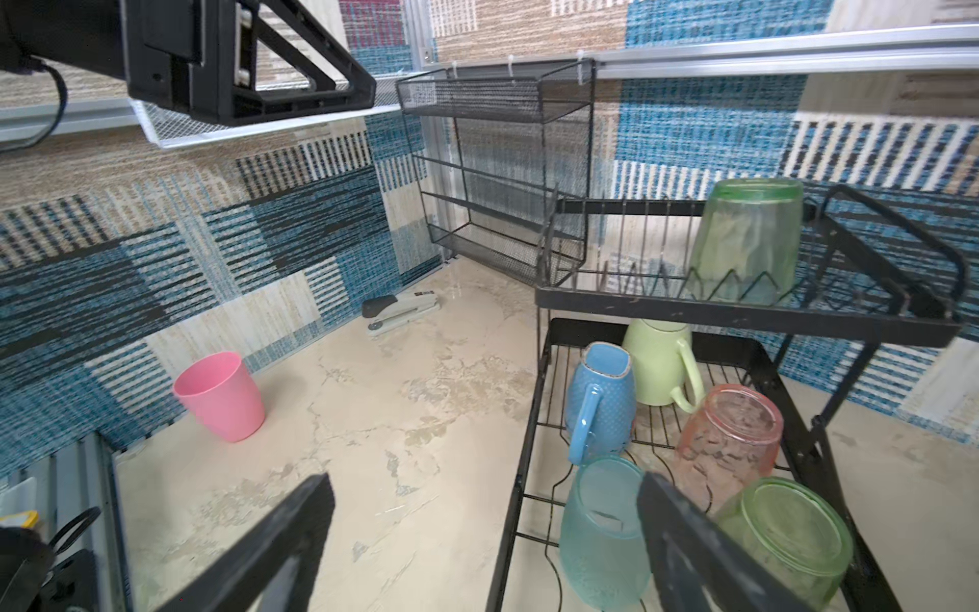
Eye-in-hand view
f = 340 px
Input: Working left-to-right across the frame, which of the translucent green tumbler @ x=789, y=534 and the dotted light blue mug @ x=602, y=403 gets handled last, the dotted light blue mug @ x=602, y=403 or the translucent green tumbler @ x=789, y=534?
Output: the translucent green tumbler
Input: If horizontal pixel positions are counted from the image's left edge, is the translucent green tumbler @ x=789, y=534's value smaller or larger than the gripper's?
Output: larger
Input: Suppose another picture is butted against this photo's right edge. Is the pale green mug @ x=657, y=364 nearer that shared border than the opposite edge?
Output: yes
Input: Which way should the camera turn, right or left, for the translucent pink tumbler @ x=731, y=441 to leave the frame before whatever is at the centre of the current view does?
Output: left
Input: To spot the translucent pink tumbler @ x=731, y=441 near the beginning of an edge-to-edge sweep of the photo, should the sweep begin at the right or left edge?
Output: right
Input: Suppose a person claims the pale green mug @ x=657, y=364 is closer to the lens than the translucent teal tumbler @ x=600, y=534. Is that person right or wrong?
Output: wrong
